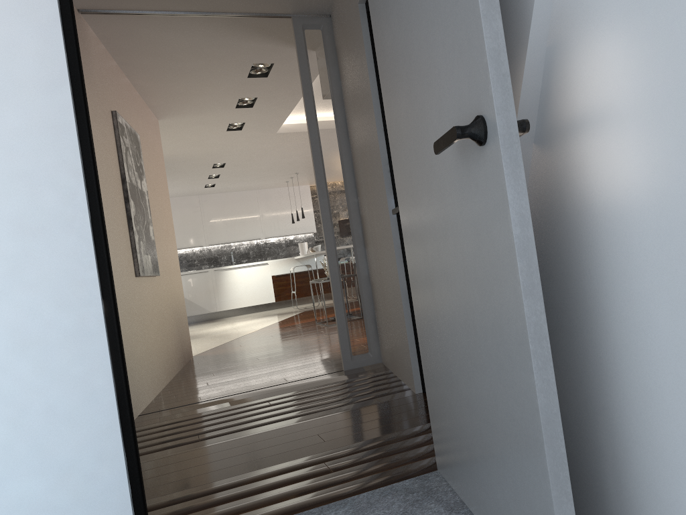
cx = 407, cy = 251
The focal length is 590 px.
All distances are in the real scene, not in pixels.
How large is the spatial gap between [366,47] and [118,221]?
200cm

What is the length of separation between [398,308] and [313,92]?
5.86 feet

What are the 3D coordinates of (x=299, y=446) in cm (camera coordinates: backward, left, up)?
(-251, 46, -83)

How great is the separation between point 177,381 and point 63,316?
3.39 meters

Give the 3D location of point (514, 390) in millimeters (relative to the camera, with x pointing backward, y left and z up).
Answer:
(-1192, -216, -281)

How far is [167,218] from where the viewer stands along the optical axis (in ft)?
19.1

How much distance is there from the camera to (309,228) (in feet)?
41.5

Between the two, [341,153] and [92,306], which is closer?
[92,306]

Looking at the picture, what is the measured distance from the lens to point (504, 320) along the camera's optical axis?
1.19 m

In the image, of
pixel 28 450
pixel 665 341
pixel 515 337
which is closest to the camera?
pixel 665 341

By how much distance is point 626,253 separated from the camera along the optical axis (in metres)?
1.05

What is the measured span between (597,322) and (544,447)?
0.27 metres

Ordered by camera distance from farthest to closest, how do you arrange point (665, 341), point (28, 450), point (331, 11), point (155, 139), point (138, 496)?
point (155, 139) → point (331, 11) → point (138, 496) → point (28, 450) → point (665, 341)

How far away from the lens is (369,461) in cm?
220

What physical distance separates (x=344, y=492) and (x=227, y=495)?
17.4 inches

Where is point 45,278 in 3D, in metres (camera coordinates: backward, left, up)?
(-1.55, 0.95, -0.07)

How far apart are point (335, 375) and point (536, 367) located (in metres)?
3.05

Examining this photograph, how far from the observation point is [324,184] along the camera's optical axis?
412 cm

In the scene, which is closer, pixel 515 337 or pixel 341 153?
pixel 515 337

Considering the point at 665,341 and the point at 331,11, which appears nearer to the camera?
the point at 665,341

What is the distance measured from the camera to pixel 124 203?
13.4 ft

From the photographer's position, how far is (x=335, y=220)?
163 inches

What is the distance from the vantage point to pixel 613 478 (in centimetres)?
121
